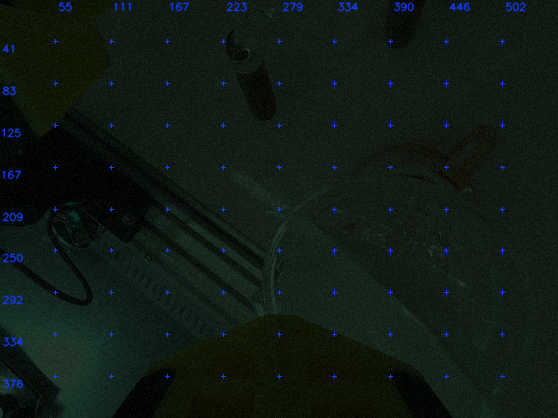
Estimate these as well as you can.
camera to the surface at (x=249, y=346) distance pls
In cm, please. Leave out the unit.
7.1
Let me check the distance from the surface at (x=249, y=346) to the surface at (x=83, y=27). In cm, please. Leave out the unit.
11.7
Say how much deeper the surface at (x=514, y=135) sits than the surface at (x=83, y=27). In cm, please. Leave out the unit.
13.1
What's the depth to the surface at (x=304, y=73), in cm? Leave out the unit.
29.5
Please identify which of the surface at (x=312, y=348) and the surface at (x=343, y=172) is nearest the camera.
surface at (x=312, y=348)
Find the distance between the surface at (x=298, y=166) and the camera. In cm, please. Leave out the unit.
31.4
